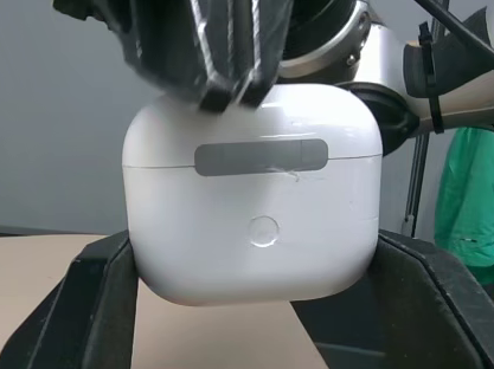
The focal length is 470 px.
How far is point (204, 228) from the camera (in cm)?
9.0
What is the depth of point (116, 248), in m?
0.092
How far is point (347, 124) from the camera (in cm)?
8.9
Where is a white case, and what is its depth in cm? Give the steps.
Position in the image: (224, 231)
Opposite edges: (126, 201), (379, 188)
Size in the image = √((379 - 126)² + (201 - 188)²) = 253 px
Physical size ≈ 5.0 cm
Depth = focal length · physical size / size in the image = 470 · 5.0 / 253 = 9.3 cm
